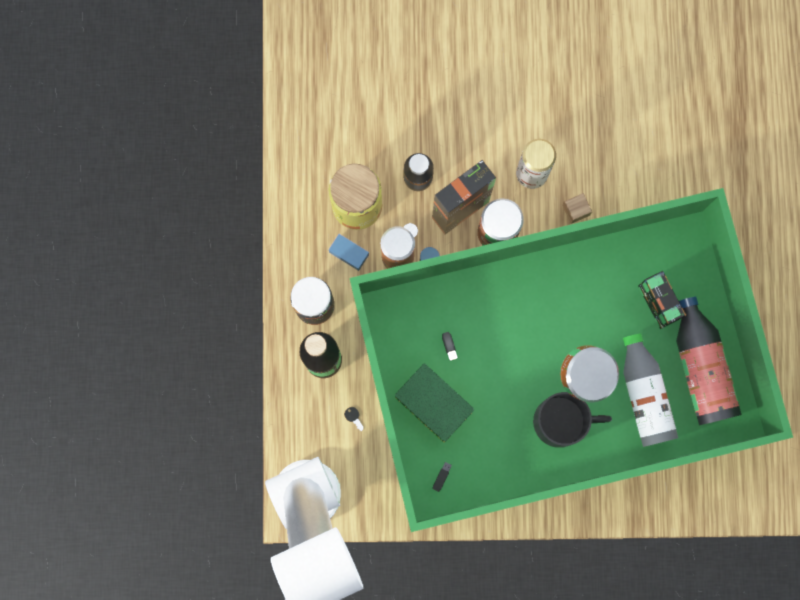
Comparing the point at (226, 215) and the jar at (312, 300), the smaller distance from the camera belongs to the jar at (312, 300).
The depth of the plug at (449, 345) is 7.7 feet.
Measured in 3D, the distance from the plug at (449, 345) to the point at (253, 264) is 3.2 feet.
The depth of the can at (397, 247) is 7.4 feet.
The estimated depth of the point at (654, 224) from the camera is 7.9 feet.
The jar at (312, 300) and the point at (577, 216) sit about 1.5 feet from each other.
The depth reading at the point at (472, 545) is 10.4 feet.
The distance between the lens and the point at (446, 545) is 10.4 feet.
